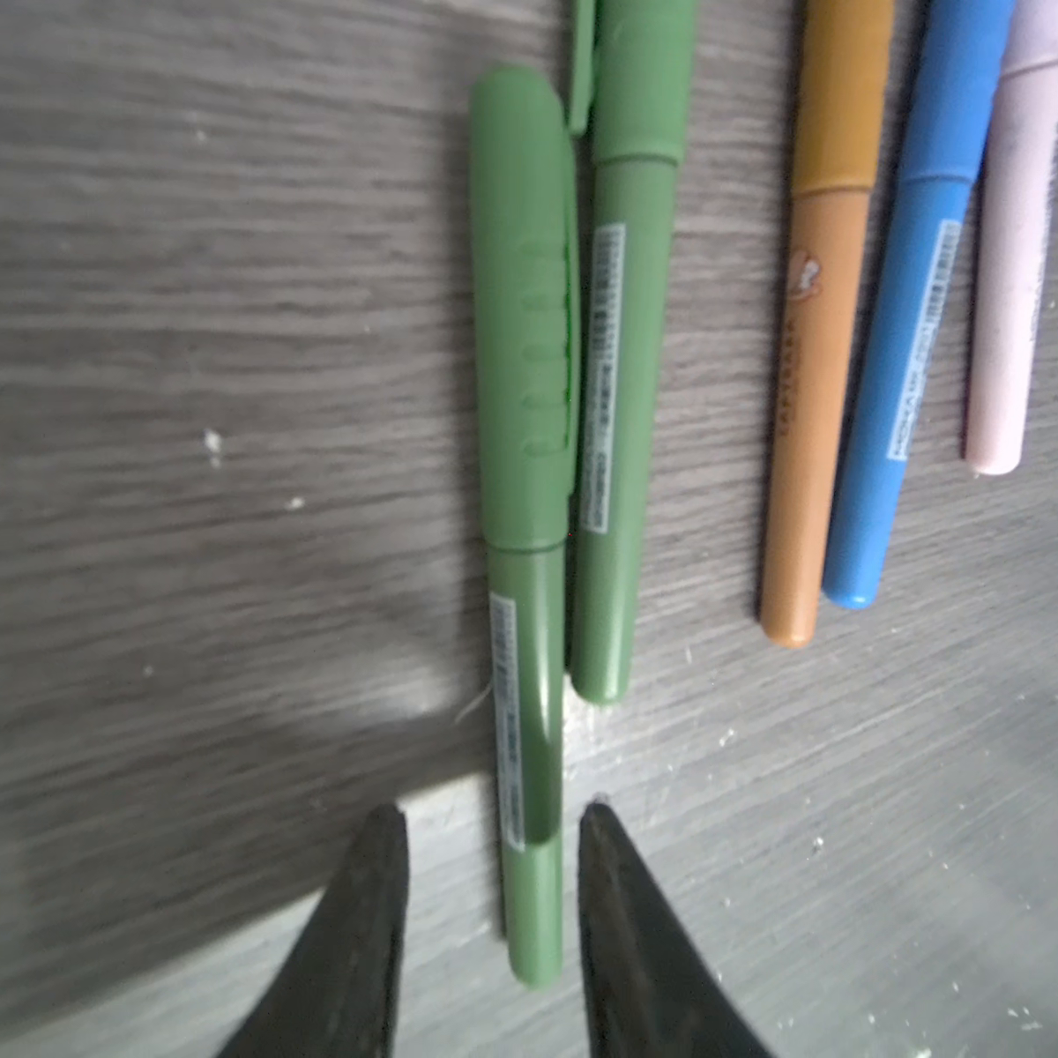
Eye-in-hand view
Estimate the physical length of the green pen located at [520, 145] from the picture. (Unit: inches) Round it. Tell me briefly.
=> Maybe 5 inches.
